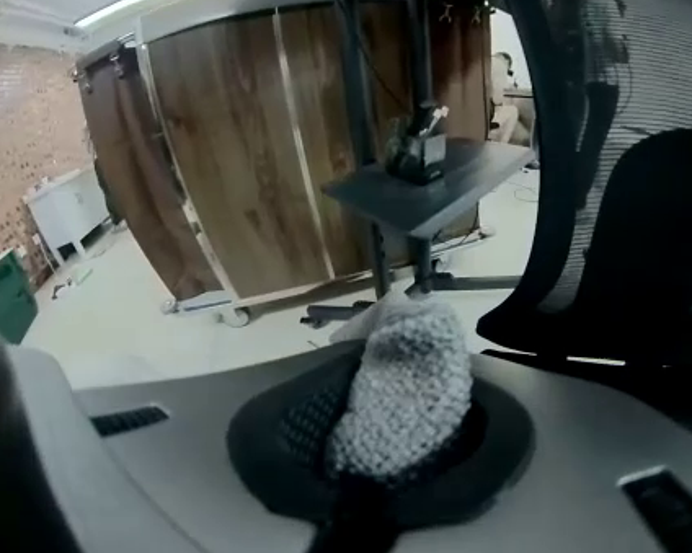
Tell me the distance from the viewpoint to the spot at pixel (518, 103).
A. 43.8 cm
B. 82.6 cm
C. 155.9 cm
C
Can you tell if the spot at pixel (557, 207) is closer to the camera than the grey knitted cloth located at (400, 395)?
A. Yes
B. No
B
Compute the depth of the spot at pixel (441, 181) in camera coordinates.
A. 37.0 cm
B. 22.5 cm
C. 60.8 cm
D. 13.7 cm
A
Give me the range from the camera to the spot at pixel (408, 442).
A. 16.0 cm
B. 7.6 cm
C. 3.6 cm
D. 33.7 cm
B
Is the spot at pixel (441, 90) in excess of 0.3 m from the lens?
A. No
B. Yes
B
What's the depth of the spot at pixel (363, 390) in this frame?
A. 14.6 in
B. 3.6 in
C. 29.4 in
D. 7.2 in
B
